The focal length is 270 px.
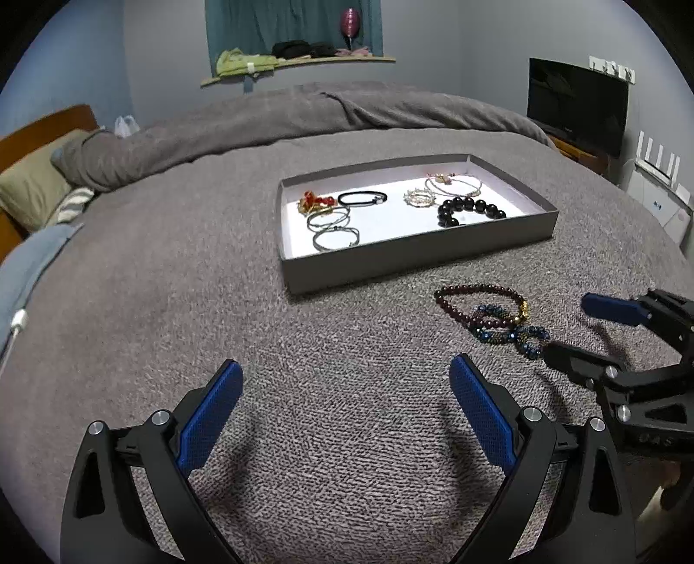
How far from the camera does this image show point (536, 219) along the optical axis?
8.41 inches

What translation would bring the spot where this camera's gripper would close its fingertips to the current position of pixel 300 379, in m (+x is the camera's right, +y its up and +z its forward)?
(-0.028, -0.021, 0.023)

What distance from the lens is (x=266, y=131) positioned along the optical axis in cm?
62.4

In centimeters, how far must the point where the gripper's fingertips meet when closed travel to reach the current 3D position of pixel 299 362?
4.6

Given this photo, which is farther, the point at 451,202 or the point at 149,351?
the point at 451,202

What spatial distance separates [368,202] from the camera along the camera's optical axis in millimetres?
310

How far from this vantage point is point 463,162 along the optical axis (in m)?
0.356

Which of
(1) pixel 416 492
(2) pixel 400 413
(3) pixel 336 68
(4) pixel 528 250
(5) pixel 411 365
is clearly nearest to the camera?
(1) pixel 416 492

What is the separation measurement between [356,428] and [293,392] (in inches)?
1.70

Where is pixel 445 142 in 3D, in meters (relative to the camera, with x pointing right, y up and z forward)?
(0.233, 0.341, 0.536)

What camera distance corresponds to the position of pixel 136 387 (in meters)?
0.144

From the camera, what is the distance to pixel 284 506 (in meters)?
0.092

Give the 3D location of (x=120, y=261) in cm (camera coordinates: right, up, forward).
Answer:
(-33.2, 3.7, 28.6)

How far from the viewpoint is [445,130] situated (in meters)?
0.629

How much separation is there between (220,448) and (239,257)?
19.2 centimetres

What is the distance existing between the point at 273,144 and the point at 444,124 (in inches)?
19.89

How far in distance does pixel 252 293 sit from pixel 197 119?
3.217 feet

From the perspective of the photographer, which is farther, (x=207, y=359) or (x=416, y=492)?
(x=207, y=359)

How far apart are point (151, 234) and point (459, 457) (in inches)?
17.96

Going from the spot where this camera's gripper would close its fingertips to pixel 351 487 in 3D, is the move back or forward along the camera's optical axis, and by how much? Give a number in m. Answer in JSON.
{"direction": "back", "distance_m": 0.031}

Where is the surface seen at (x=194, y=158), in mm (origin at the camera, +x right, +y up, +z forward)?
(-441, 373, 619)

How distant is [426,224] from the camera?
0.886 feet

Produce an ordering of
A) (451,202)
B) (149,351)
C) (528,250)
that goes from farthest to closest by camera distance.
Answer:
(451,202)
(528,250)
(149,351)

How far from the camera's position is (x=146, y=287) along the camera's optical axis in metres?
0.237

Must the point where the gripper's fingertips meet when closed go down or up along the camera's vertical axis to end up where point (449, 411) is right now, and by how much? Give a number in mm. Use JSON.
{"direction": "down", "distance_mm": 32}

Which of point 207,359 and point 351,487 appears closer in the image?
point 351,487
